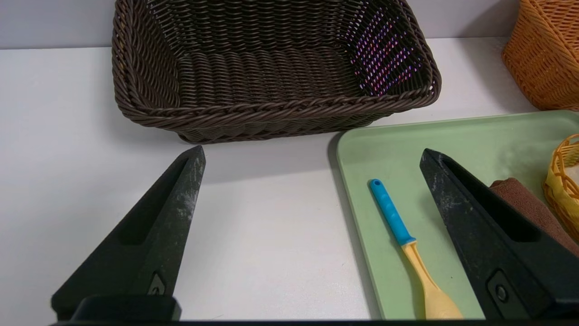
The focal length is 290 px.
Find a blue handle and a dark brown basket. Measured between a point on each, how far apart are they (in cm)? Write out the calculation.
Blue handle: pixel (405, 239), depth ≈ 29.7 cm
Dark brown basket: pixel (238, 69), depth ≈ 38.0 cm
Difference in the image plane ≈ 27.3 cm
Depth difference = 38.0 - 29.7 = 8.3 cm
Straight-line distance = √(difference in the image plane² + depth difference²) = √(27.3² + 8.3²) = 28.5 cm
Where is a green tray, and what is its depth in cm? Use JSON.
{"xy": [501, 146], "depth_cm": 38.4}
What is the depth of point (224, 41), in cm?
38.2
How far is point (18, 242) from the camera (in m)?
0.267
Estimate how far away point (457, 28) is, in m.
0.466
